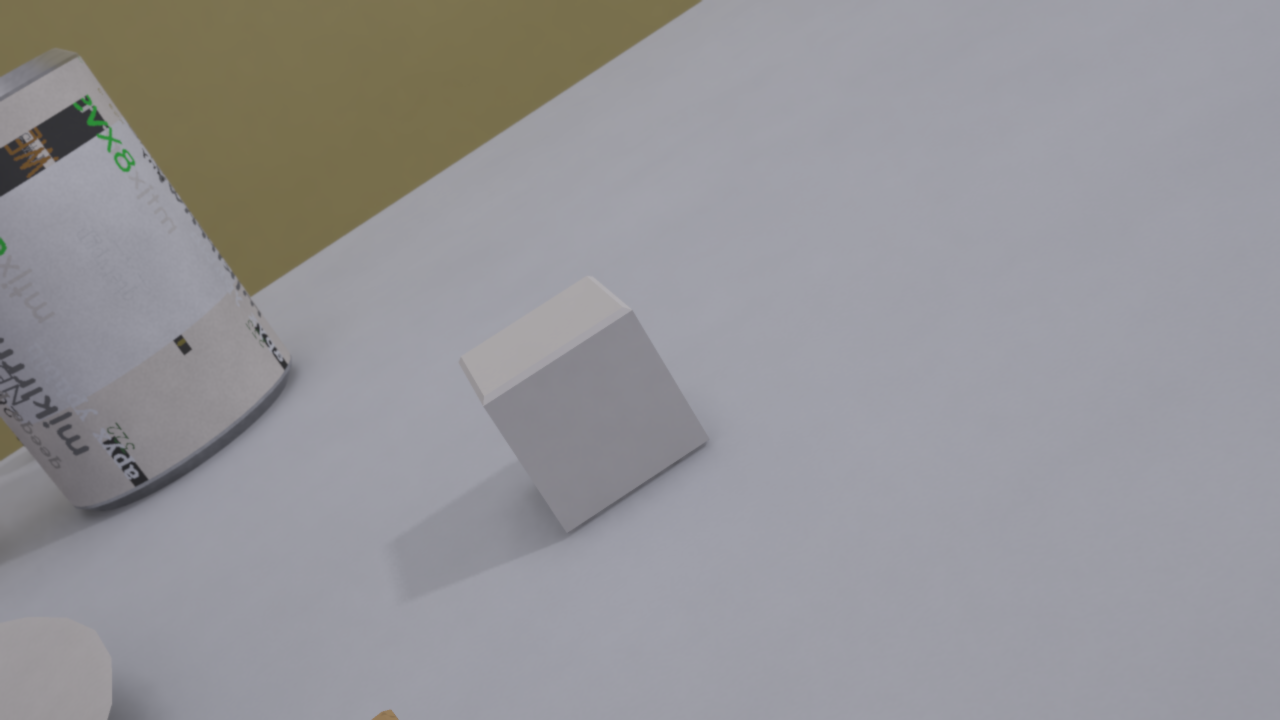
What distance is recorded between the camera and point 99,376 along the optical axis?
37.7cm

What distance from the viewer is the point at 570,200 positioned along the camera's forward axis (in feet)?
1.416

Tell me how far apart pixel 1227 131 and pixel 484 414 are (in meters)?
0.156

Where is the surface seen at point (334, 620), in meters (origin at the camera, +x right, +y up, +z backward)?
(-0.055, -0.047, -0.259)

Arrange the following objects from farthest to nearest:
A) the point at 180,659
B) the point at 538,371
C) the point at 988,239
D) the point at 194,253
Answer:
the point at 194,253, the point at 180,659, the point at 988,239, the point at 538,371

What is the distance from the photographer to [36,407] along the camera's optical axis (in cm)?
38.1

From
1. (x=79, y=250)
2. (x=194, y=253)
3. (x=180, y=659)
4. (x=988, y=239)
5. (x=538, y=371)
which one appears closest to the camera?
(x=538, y=371)

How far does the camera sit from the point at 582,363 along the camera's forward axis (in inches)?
9.11

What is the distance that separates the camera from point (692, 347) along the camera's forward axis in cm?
28.2

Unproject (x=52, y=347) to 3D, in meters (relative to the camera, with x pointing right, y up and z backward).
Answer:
(-0.151, 0.003, -0.372)

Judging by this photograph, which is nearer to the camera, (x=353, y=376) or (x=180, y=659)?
(x=180, y=659)

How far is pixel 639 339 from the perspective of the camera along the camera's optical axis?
0.764 feet

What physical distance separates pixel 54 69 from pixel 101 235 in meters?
0.044

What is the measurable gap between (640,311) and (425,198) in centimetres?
25.4

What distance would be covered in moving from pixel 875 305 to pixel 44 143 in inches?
8.89

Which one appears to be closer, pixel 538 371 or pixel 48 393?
pixel 538 371

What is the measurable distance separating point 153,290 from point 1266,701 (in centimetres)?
31.3

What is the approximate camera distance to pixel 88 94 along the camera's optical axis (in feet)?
1.253

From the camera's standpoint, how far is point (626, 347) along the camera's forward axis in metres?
0.233

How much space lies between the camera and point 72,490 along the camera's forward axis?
0.396 m

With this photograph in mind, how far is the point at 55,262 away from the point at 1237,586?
306 millimetres

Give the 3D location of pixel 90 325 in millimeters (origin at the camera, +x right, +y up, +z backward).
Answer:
(-141, 9, -373)

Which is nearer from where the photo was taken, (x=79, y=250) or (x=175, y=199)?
(x=79, y=250)
